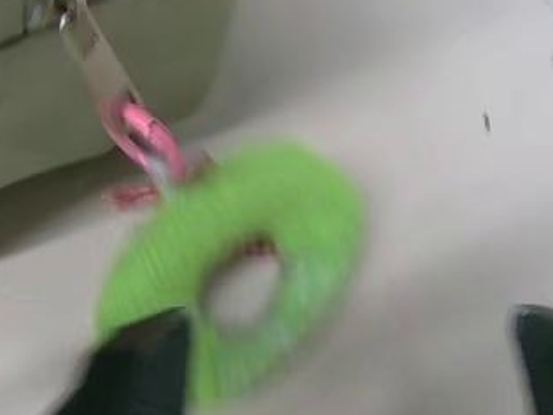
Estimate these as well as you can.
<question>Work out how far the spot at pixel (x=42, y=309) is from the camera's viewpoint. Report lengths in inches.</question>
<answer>7.1 inches</answer>
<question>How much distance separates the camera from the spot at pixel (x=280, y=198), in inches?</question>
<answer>7.4 inches</answer>
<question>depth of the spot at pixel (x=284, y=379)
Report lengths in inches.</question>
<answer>7.1 inches</answer>
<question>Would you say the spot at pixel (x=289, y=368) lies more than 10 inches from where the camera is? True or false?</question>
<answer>False</answer>
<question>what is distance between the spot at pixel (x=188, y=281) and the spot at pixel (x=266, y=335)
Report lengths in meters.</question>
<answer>0.025 meters</answer>
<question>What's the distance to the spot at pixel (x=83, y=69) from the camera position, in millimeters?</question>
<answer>155 millimeters</answer>
